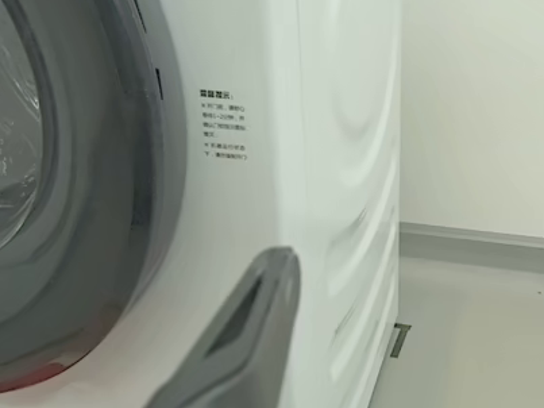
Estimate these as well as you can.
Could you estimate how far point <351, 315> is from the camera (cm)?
61 cm from the camera.
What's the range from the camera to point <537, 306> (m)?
Around 0.95 m.
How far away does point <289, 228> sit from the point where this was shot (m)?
Somewhere near 0.44 m.
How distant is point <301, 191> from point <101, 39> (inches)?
I get 6 in.
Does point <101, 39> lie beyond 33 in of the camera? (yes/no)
no
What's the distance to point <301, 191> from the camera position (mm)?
Estimated at 456 mm.
